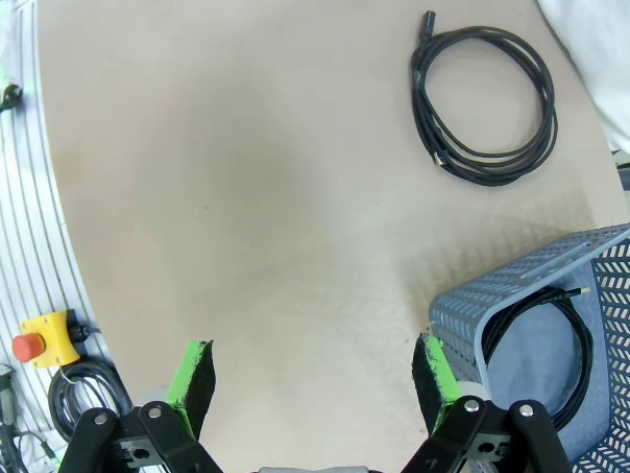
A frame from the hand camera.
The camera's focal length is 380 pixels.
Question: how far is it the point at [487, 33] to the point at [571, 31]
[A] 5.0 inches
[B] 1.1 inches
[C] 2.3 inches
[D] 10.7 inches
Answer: A

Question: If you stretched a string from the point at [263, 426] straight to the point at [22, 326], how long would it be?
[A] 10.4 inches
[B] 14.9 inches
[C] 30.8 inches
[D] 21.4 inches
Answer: B

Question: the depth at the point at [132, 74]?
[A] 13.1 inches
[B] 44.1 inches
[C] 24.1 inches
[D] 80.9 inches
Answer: A

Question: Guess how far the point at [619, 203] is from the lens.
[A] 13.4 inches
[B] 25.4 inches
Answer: A

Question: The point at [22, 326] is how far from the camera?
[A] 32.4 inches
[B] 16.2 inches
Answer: B

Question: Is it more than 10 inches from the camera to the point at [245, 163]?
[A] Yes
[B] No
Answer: A

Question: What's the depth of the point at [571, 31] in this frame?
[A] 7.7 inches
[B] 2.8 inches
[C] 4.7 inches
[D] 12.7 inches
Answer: D

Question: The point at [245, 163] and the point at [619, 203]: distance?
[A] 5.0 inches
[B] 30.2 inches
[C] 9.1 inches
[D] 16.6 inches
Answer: D

